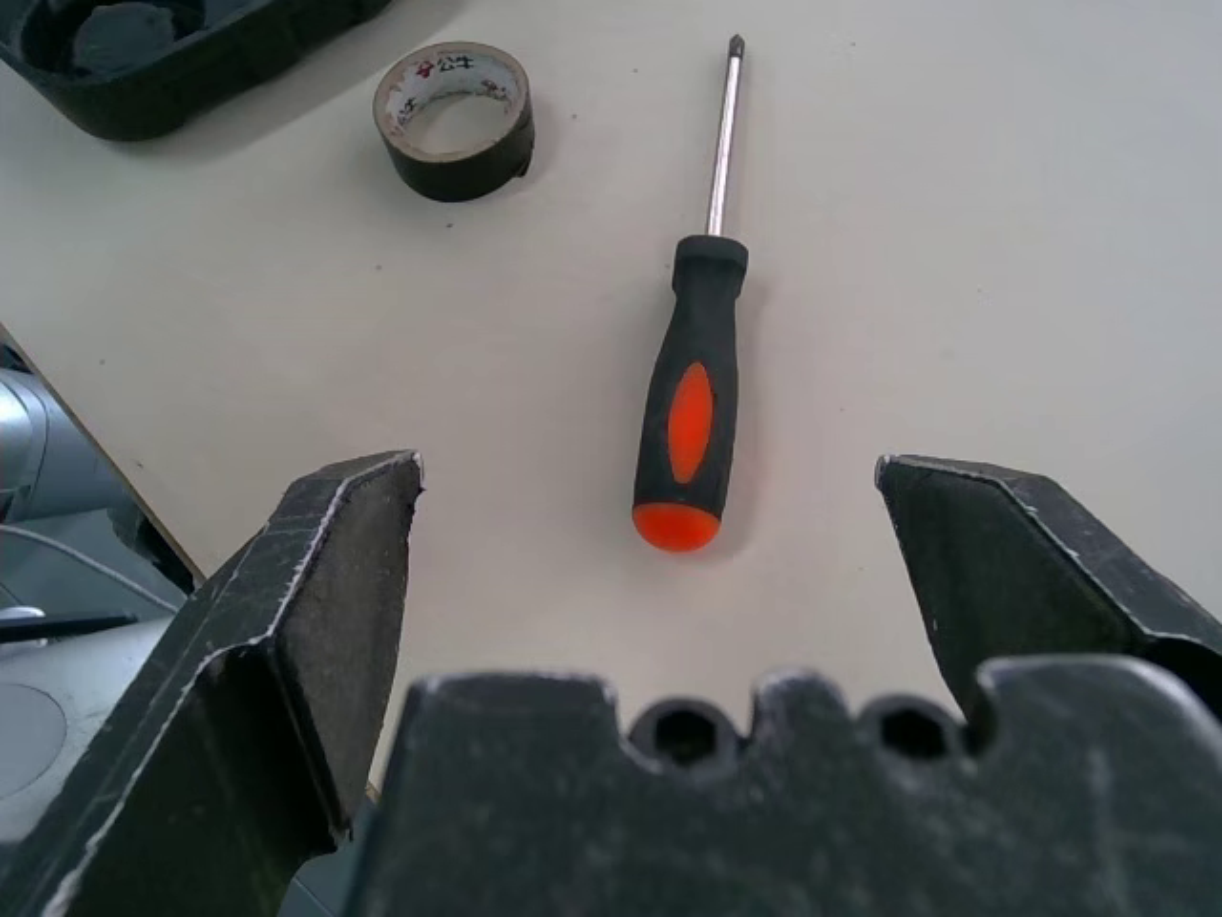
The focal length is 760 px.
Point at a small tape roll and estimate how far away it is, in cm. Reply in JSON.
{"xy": [455, 67], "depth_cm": 25.1}
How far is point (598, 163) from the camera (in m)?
0.247
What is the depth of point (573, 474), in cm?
20.9
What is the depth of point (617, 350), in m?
0.224
